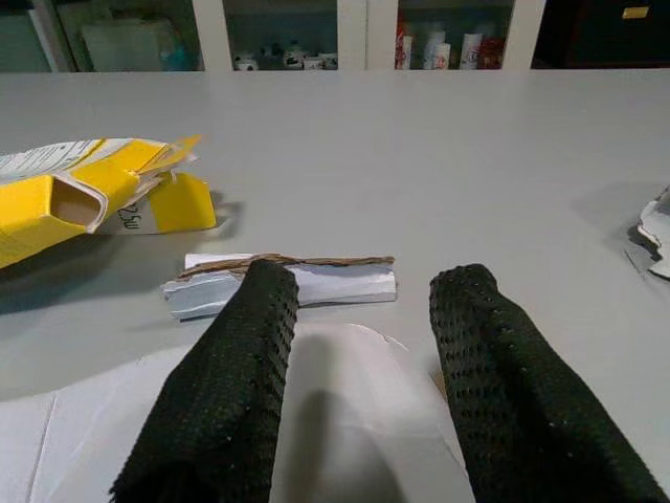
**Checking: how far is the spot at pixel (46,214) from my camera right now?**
About 0.150 m.

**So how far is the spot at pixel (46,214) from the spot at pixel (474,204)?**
About 0.209 m.

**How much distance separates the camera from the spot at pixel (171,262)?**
About 0.212 m.

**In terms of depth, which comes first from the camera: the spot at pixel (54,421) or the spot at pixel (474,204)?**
The spot at pixel (54,421).

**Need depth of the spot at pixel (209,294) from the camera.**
About 0.179 m.

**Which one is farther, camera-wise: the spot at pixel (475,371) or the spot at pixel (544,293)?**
The spot at pixel (544,293).

